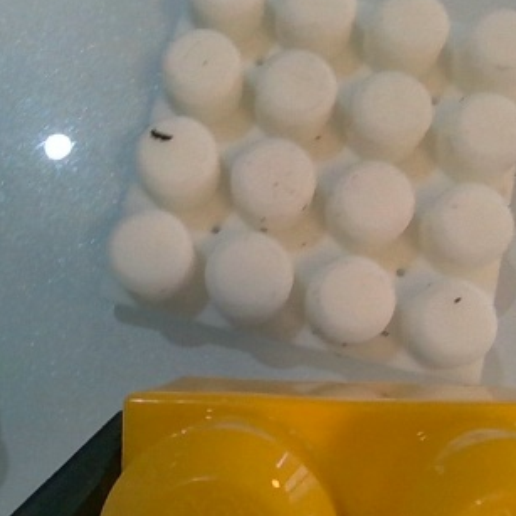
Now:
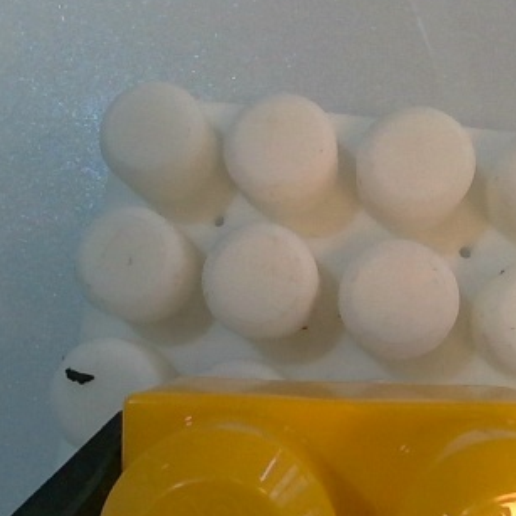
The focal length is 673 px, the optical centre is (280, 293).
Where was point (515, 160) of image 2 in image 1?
[476, 29]
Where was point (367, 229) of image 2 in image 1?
[368, 77]
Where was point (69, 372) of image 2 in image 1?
[152, 134]
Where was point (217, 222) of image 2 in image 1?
[261, 58]
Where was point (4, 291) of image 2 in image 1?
[78, 104]
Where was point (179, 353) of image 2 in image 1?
[226, 143]
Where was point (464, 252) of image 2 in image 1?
[434, 100]
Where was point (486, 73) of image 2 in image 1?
out of view
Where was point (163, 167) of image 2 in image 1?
[231, 7]
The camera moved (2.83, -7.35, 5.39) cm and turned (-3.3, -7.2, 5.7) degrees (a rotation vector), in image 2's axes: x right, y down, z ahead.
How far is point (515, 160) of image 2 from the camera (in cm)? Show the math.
Match in image 1: (476, 29)
Lens distortion: small
With the camera's turn undone = (476, 29) rotated by (3.3, 7.2, -5.7) degrees = (546, -54)
Shift in y = -54 - 160 = -214 px
Pixels from centre = -54 - 293 = -347 px
Depth = (focal length · move down - pixels from centre · move ahead) / shift = (673 · (-7.35) - (-347) · 5.39) / (-214) = (-4946.55 - (-1870.33)) / (-214) = -3076.22 / (-214) = 14.4 cm
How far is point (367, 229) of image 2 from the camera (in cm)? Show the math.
Match in image 1: (368, 77)
Lens distortion: small
With the camera's turn undone = (368, 77) rotated by (3.3, 7.2, -5.7) degrees = (433, 15)
Shift in y = 15 - 229 = -214 px
Pixels from centre = 15 - 293 = -278 px
Depth = (focal length · move down - pixels from centre · move ahead) / shift = (673 · (-7.35) - (-278) · 5.39) / (-214) = (-4946.55 - (-1498.42)) / (-214) = -3448.13 / (-214) = 16.1 cm
